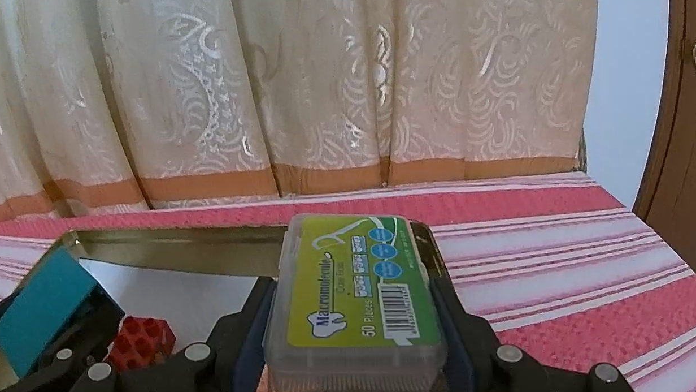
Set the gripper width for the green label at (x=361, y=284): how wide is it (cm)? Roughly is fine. Roughly 4 cm
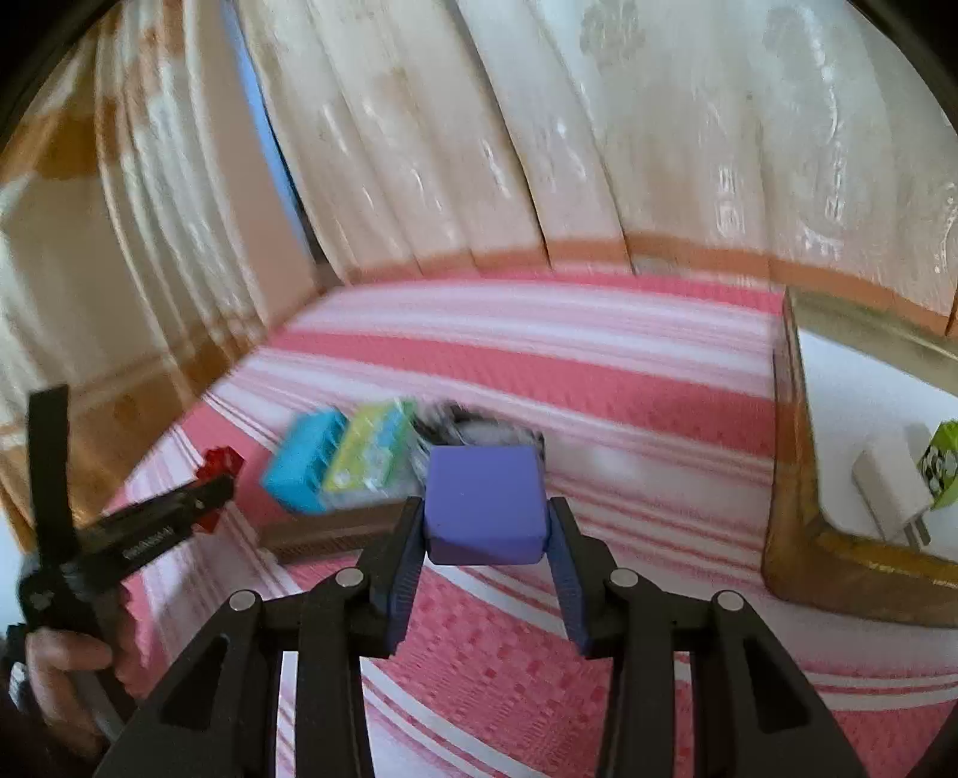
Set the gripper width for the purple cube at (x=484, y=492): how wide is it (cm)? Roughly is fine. Roughly 4 cm
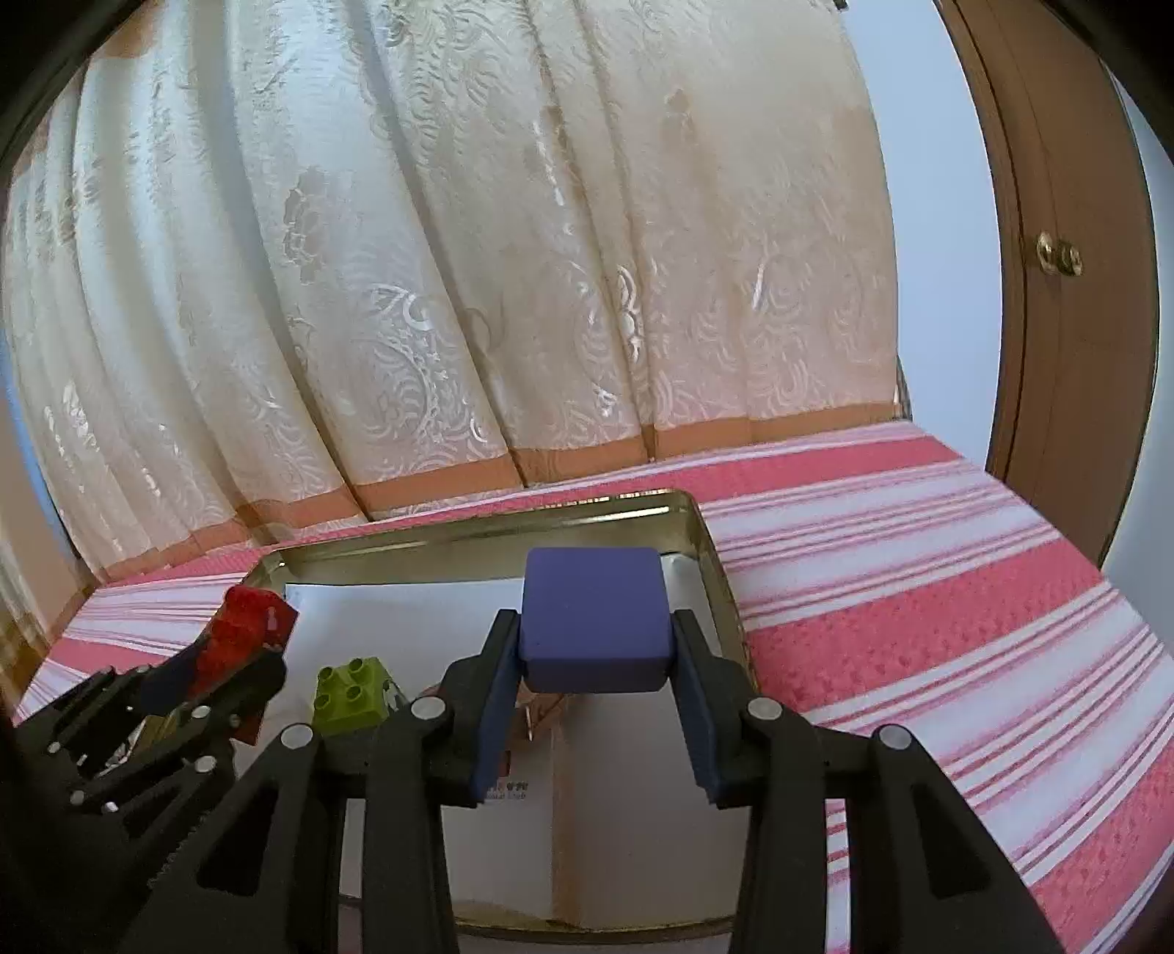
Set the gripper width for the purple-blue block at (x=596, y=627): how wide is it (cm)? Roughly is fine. Roughly 4 cm
